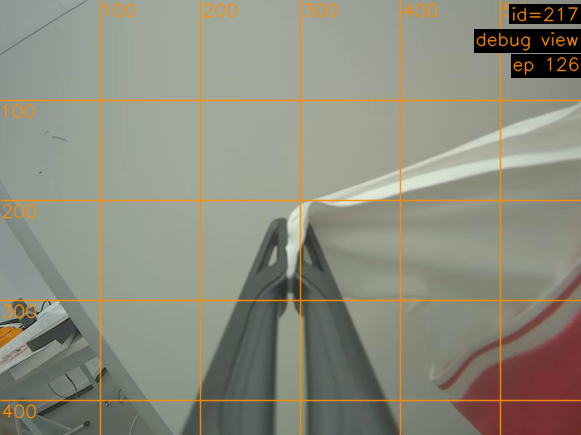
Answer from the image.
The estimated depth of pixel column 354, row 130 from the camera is 404 millimeters.
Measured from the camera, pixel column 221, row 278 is 431 millimeters away.
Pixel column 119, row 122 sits 365 millimeters from the camera.
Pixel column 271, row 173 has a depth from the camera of 401 millimeters.
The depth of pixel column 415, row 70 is 396 millimeters.
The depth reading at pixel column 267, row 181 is 403 millimeters.
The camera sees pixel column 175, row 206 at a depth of 395 millimeters.
